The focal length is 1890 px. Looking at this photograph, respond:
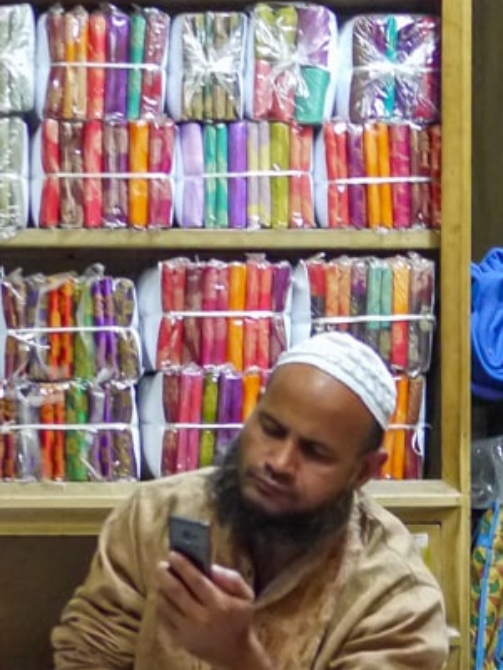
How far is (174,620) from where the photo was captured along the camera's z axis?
2.54 metres

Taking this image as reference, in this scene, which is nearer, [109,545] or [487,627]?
[109,545]

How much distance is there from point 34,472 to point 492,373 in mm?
989

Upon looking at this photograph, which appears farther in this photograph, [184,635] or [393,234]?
[393,234]

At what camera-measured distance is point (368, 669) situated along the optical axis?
2.71 meters

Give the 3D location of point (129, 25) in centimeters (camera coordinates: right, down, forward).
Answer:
(-25, -63, 387)

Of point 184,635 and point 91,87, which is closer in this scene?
point 184,635

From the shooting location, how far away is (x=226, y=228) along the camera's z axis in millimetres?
3874

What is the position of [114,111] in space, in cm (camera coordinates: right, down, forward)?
(-28, -45, 386)

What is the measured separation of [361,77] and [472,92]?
64 cm

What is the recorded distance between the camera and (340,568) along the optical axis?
2.86 metres

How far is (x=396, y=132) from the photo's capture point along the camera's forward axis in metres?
3.89

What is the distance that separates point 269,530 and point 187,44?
1.34 meters

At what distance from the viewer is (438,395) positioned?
394 cm

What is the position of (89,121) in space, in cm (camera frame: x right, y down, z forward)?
(-33, -43, 384)

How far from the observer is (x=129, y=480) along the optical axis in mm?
3819

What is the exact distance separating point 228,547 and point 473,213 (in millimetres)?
1826

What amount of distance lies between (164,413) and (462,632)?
0.75m

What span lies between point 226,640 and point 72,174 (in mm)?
1555

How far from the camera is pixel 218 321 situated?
386 cm

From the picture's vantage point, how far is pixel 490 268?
4084mm
